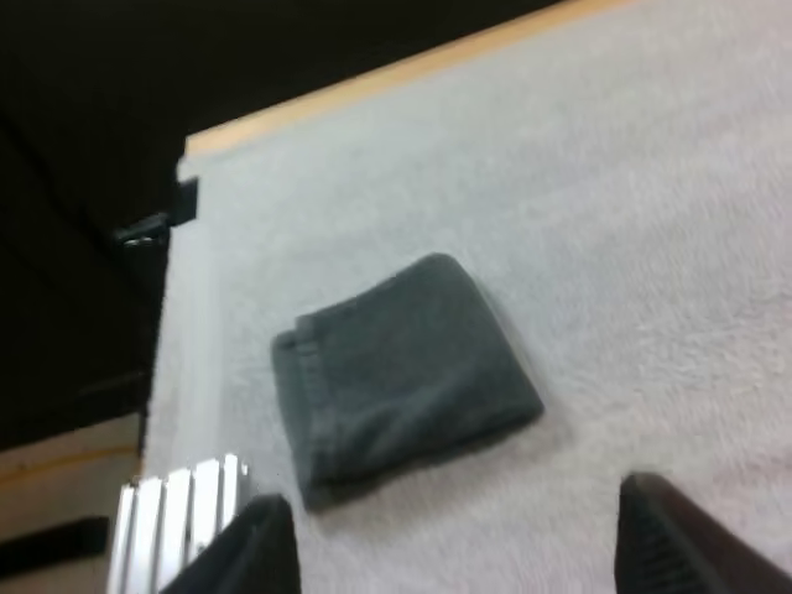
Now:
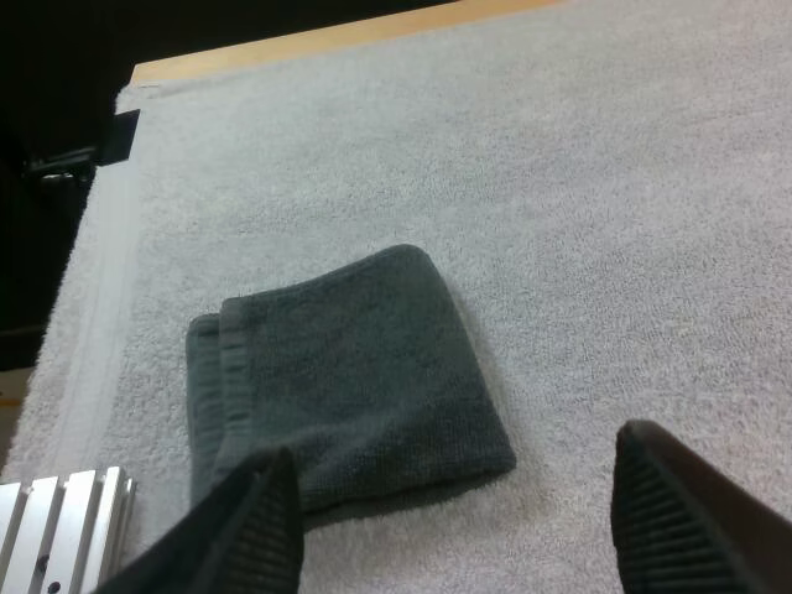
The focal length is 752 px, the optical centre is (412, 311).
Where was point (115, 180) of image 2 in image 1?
[189, 237]
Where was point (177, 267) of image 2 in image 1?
[252, 299]
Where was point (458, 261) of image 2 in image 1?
[480, 260]
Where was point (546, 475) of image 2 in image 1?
[570, 417]
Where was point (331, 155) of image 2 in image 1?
[364, 190]
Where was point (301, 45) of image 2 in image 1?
[326, 101]
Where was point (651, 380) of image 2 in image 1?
[647, 331]
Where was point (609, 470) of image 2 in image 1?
[620, 406]
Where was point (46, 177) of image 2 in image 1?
[127, 242]
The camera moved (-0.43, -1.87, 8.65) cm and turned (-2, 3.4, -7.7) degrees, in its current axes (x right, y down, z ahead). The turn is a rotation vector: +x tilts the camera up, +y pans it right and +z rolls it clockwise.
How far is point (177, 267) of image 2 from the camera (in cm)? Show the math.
Same point in image 1: (252, 299)
Lens distortion: small
Without the rotation = (252, 299) rotated by (2, -3.4, 7.7) degrees = (209, 248)
Parallax in x = 209 − 177 = 32 px
Pixels from centre = 209 − 412 = -203 px
Depth = (focal length × move right − pixels from centre × move ahead) ÷ parallax = (752 × (-0.43) − (-203) × 8.65) ÷ 32 = (-323.36 − (-1755.95)) ÷ 32 = 1432.59 ÷ 32 = 44.8 cm
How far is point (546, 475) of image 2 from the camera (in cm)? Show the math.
Same point in image 1: (570, 417)
Lens distortion: small
Without the rotation = (570, 417) rotated by (2, -3.4, 7.7) degrees = (510, 406)
Parallax in y = 406 − 475 = -69 px
Pixels from centre = 406 − 311 = 95 px
Depth = (focal length × move down − pixels from centre × move ahead) ÷ parallax = (752 × (-1.87) − 95 × 8.65) ÷ (-69) = (-1406.24 − 821.75) ÷ (-69) = -2227.99 ÷ (-69) = 32.3 cm
